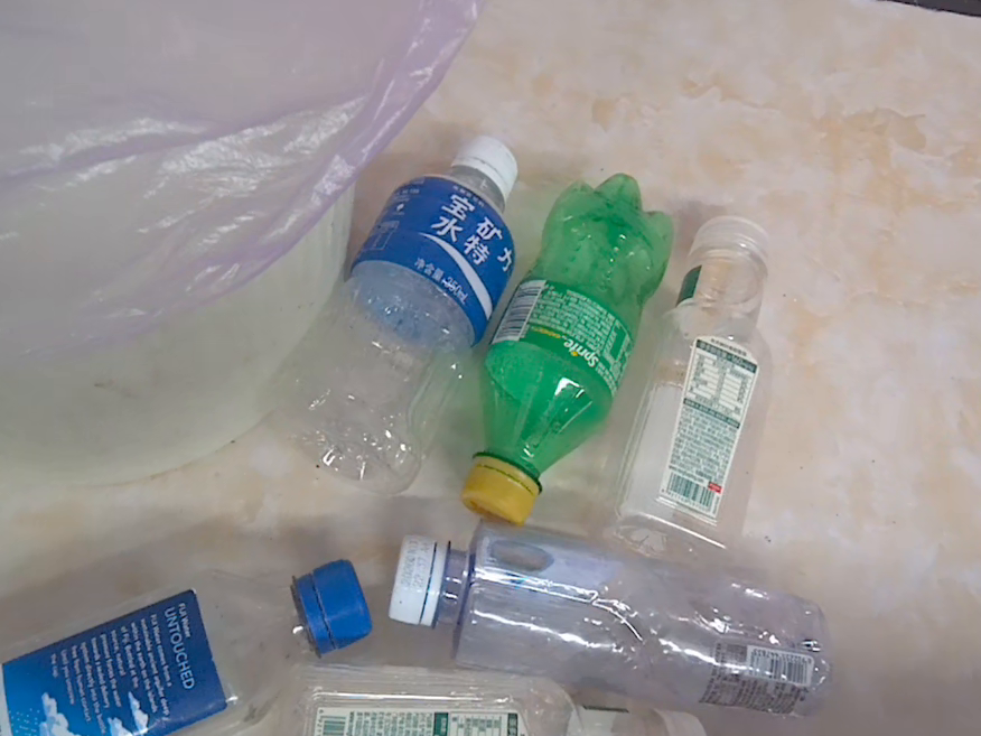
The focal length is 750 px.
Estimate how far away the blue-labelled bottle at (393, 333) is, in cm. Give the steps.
Actual size ~ 16.3 cm
Edges: (327, 468), (490, 138)
Size in the image = sqrt((490 - 327)**2 + (468 - 138)**2) = 368 px
Distance from the camera = focal length * actual size / size in the image = 750 * 16.3 / 368 = 33.2 cm
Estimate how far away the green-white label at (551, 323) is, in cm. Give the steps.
Actual size ~ 5.7 cm
Edges: (509, 307), (630, 354)
Size in the image = sqrt((630 - 509)**2 + (354 - 307)**2) = 130 px
Distance from the camera = focal length * actual size / size in the image = 750 * 5.7 / 130 = 32.9 cm
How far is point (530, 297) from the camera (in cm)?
33.1
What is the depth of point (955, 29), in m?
0.517
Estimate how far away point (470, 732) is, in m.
0.262
